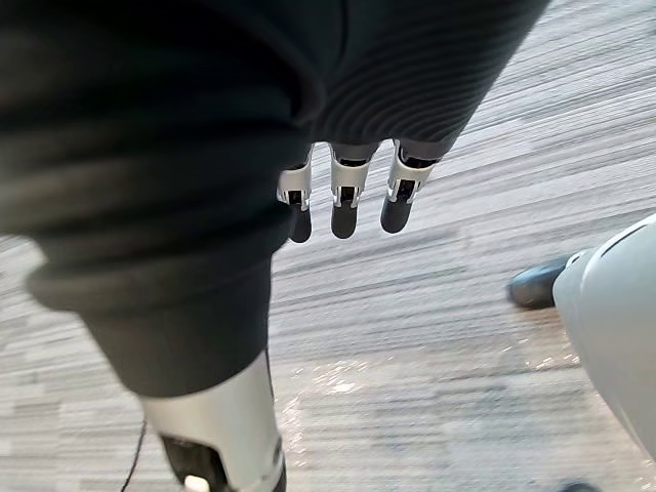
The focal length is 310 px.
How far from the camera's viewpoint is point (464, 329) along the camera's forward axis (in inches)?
21.11

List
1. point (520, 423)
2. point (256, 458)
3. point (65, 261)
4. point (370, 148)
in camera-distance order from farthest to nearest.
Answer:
1. point (520, 423)
2. point (370, 148)
3. point (256, 458)
4. point (65, 261)

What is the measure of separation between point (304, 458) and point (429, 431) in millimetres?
248

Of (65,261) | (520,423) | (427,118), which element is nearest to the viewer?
(65,261)

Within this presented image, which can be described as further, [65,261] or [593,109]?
[593,109]

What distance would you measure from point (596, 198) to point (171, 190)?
2.177ft

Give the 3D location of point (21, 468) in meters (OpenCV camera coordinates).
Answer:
(-0.848, 0.592, 0.838)

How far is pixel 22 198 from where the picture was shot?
41 millimetres

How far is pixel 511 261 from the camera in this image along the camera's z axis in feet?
1.734

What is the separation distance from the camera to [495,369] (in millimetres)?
510

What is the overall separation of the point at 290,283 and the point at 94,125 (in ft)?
2.109

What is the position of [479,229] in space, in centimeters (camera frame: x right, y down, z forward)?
(28.3, -5.4, 55.7)

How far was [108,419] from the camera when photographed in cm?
74.8

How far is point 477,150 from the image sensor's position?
1.913ft

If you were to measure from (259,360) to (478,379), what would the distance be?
55.8 cm

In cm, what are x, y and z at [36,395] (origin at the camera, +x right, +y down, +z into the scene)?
(-80.7, 38.5, 85.9)

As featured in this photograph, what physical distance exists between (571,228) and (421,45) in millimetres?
594

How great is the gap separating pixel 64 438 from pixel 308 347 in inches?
28.45

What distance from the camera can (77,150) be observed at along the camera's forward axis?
3.9 centimetres

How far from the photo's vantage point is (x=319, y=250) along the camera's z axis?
66.1 cm

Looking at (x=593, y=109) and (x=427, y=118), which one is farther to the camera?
(x=593, y=109)

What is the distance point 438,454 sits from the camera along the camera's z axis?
1.706 feet

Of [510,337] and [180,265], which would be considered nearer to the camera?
[180,265]
